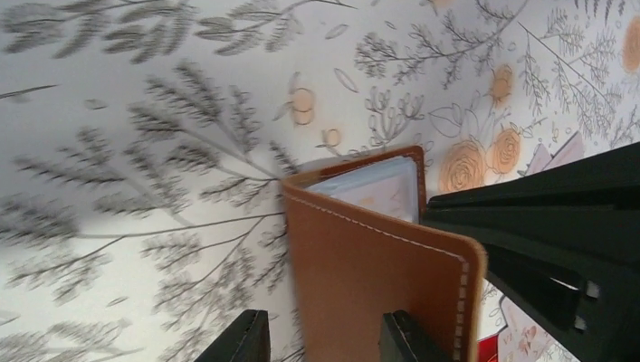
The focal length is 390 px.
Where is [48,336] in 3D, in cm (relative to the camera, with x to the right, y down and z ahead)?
(-8.0, 4.6, 11.3)

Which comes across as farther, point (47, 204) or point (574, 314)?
point (574, 314)

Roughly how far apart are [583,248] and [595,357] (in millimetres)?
49

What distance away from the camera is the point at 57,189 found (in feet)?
0.36

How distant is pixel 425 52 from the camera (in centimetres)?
17.9

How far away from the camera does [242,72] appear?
0.435 feet

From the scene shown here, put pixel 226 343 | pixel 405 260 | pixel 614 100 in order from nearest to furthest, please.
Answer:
pixel 226 343 < pixel 405 260 < pixel 614 100

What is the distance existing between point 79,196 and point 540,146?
0.829 feet

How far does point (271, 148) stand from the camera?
0.14m

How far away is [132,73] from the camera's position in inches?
4.50

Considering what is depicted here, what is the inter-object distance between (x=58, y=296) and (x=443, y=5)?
187 mm

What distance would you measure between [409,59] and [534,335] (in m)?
0.24

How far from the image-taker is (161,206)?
125 millimetres

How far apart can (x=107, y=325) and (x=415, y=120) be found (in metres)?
0.15

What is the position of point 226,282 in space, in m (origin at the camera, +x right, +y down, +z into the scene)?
(-0.034, 0.037, 0.143)

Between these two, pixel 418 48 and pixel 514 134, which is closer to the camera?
pixel 418 48

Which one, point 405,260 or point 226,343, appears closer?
point 226,343

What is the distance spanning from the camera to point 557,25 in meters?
0.23

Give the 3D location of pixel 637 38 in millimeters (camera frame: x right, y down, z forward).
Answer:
(245, -110, 301)

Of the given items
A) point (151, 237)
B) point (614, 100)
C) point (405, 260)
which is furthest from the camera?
point (614, 100)

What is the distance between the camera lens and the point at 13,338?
10.8 centimetres

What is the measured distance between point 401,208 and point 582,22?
0.19 m

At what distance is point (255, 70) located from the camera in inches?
5.33
